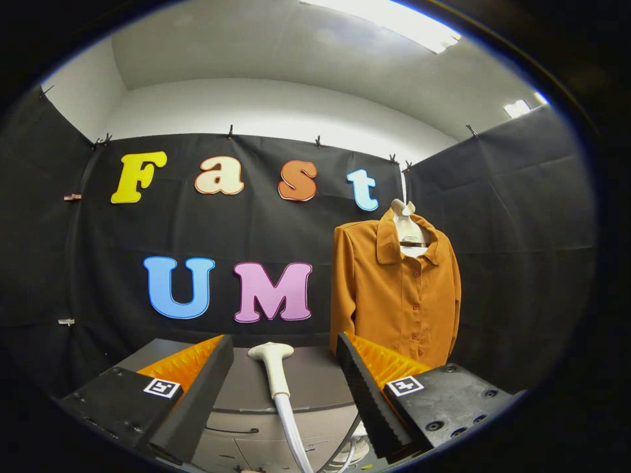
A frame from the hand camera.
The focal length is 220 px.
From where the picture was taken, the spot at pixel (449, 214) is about 43.6 inches away.
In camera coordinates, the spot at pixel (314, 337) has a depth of 36.6 inches.
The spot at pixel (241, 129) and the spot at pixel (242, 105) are 11.7 inches apart.
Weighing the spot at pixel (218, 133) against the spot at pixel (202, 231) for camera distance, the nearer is the spot at pixel (202, 231).
